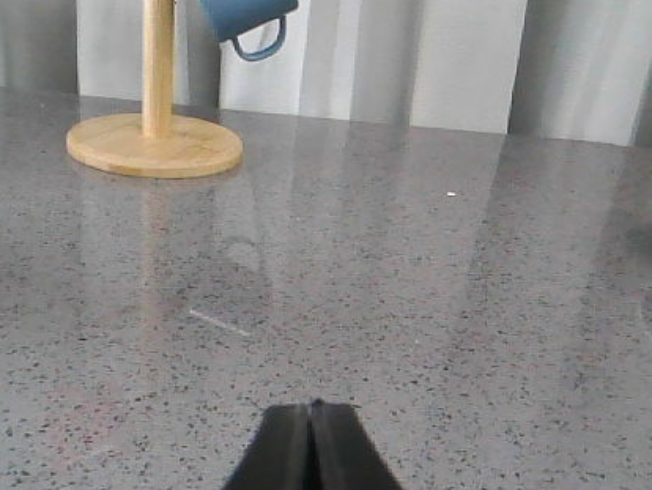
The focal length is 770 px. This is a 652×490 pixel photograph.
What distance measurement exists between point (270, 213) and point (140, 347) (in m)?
0.181

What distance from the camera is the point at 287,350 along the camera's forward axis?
348mm

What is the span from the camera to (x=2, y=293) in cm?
36.9

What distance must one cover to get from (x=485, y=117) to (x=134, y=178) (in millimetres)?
363

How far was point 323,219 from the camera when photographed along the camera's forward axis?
19.75 inches

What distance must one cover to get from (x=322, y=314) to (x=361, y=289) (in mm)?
38

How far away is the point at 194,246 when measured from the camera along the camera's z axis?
44.3cm

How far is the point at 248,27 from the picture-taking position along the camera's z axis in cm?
55.2

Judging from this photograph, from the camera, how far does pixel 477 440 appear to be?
30.2 cm

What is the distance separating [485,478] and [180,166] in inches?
13.22

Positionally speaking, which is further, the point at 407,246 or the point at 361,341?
the point at 407,246

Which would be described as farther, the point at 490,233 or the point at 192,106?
the point at 192,106

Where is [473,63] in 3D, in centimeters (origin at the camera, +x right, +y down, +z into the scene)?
(13.6, -16.7, 72.2)

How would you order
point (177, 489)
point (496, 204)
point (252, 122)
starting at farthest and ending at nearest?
point (252, 122) > point (496, 204) > point (177, 489)

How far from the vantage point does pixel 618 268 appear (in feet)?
1.554

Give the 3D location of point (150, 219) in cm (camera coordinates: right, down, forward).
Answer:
(-10.7, -1.5, 47.0)

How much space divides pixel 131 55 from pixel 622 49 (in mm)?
452

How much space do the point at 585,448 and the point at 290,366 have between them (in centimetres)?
12.5

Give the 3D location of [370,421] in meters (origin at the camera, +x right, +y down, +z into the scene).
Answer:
(0.018, 0.071, 0.306)

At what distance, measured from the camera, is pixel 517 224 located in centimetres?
52.8

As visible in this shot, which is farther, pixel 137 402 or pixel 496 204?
pixel 496 204

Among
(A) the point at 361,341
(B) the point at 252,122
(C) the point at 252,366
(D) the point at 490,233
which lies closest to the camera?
(C) the point at 252,366

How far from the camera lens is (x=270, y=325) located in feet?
1.207
